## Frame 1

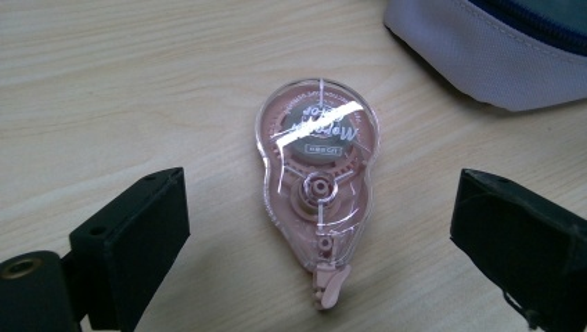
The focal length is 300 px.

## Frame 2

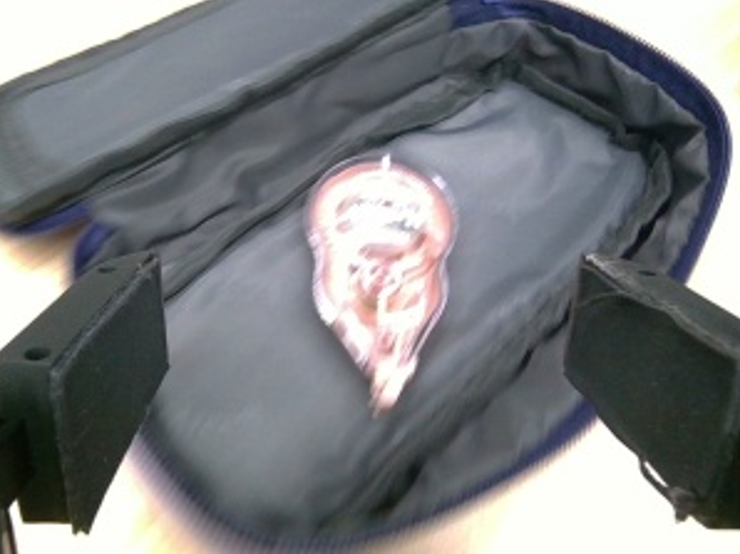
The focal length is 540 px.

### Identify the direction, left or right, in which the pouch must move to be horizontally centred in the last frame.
right

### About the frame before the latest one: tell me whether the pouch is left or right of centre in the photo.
right

